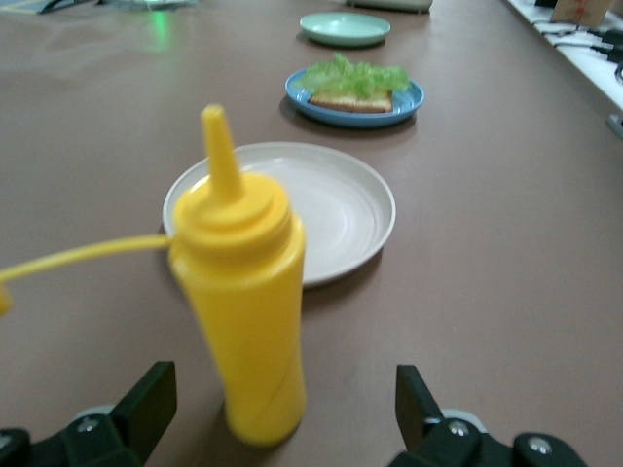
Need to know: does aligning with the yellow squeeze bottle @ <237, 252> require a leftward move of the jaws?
yes
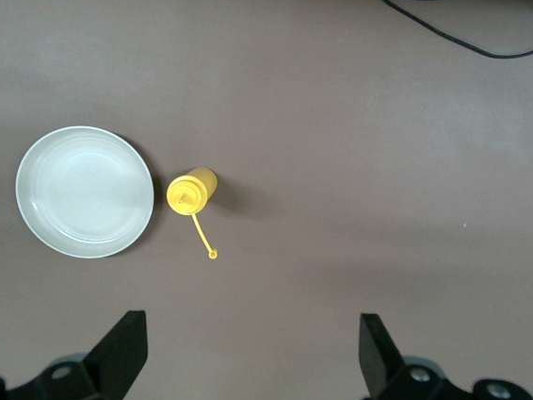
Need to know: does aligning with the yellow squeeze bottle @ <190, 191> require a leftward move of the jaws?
yes
